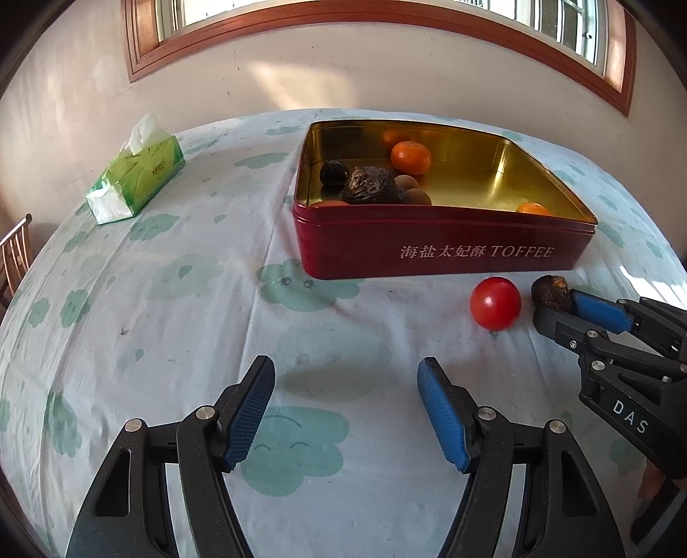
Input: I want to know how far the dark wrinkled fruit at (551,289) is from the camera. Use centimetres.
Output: approx. 13.0 centimetres
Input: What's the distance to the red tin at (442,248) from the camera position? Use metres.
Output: approx. 0.147 metres
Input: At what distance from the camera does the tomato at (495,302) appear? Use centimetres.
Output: approx. 12.2 centimetres
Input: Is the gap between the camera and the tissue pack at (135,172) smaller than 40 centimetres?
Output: yes
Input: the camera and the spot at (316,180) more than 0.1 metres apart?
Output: yes
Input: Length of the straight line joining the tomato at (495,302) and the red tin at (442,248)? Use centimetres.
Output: approx. 4.5 centimetres
